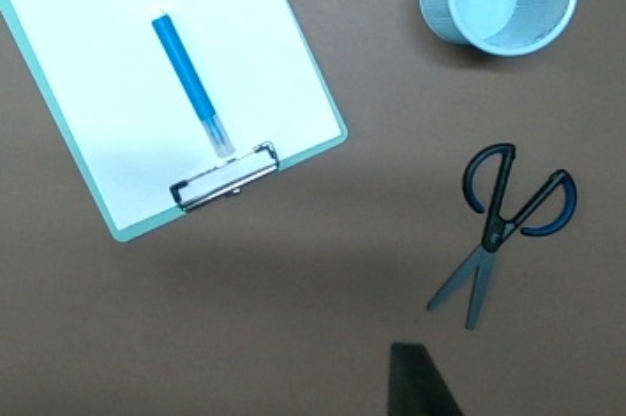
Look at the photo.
1. If the gripper moves 200 mm in the direction it points, is it still short of the blue marker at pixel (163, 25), or not? (yes/no)
Yes.
2. If I want the fingers aimed exactly at the blue marker, how do I shift them without going forward (mm)?
Move 49 mm to the left and 84 mm up to align with the blue marker.
